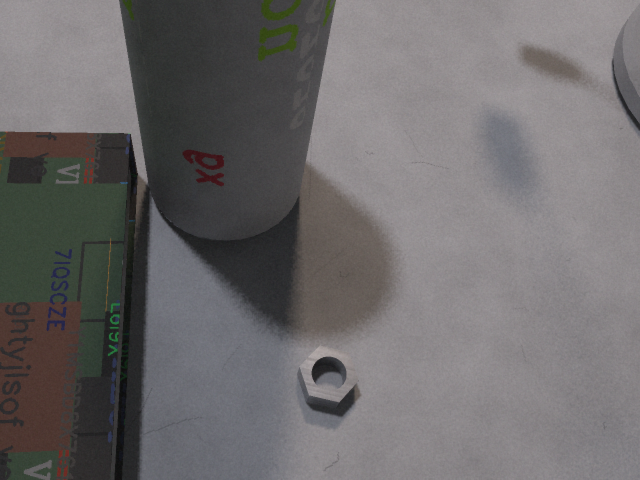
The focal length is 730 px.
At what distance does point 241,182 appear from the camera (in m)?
0.211

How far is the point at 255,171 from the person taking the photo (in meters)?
0.208

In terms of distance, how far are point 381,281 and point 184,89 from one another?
0.102 metres

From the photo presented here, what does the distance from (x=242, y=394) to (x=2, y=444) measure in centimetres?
6.9

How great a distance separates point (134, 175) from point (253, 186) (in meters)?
0.058

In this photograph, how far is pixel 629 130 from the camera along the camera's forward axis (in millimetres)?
292

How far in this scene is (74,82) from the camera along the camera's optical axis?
0.884ft

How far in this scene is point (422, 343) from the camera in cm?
23.8

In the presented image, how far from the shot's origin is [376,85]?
0.940 feet

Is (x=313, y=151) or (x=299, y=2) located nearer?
(x=299, y=2)

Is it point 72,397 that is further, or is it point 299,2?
point 72,397

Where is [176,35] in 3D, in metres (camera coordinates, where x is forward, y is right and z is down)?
(0.160, -0.032, -0.045)

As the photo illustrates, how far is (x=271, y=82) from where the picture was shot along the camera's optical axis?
0.175 m

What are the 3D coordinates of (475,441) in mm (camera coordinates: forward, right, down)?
(225, 48, 62)

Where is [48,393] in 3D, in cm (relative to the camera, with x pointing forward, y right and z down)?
(19.2, -7.1, 4.0)

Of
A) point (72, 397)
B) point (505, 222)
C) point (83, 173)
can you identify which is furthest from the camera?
point (505, 222)

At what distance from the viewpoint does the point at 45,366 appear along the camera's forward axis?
0.195 m

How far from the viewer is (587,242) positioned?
26.4 centimetres

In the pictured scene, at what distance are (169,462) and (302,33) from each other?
0.127 m

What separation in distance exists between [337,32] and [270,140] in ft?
0.384

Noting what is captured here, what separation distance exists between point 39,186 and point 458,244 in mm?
140

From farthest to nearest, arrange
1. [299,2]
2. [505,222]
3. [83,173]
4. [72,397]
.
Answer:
[505,222] → [83,173] → [72,397] → [299,2]

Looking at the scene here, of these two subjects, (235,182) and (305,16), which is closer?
(305,16)
